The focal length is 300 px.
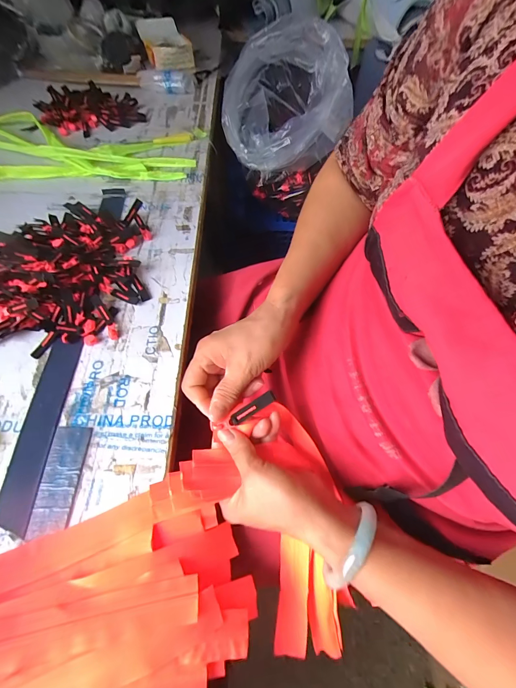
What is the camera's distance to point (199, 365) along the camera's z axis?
290 mm

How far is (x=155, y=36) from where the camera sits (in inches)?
29.96

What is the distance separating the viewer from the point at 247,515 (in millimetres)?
255

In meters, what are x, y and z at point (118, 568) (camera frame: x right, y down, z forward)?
(-0.124, 0.200, 0.267)

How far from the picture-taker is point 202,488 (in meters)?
0.252

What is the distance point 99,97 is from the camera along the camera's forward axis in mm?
636

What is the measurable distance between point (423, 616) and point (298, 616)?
16.5 cm

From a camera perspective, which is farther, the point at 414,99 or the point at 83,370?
the point at 83,370

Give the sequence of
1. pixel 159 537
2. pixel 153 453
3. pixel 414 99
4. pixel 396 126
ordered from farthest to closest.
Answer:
pixel 153 453
pixel 159 537
pixel 396 126
pixel 414 99

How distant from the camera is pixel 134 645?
0.237 metres

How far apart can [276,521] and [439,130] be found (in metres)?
0.292

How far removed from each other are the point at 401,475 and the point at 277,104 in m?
0.742

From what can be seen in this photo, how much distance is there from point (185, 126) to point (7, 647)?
818 mm

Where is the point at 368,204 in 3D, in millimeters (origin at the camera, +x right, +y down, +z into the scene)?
(127, -160, 346)

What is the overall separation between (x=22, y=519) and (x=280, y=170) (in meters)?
0.697

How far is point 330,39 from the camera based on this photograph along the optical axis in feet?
1.783

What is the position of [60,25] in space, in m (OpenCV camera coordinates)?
(-0.466, -0.750, 0.706)

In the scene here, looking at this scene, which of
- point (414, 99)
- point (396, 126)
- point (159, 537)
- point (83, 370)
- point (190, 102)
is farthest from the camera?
point (190, 102)

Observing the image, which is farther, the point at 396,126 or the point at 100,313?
the point at 100,313

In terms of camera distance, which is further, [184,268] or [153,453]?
[184,268]

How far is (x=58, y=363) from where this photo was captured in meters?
0.376

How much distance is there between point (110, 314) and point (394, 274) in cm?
35.0

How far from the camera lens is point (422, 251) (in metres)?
0.183
